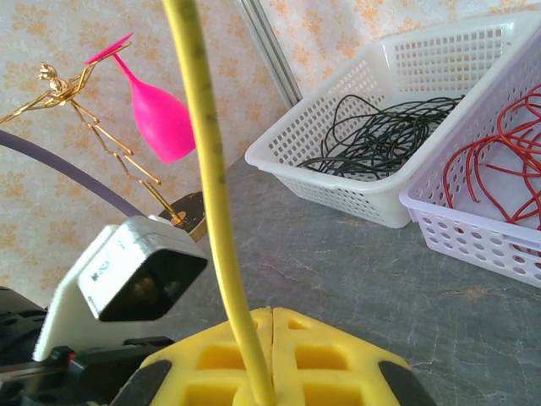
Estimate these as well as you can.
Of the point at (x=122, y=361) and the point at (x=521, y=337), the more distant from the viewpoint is the point at (x=521, y=337).
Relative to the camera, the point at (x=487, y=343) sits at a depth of 261 millimetres.
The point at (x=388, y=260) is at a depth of 362 millimetres.
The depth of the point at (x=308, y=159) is 532 millimetres.
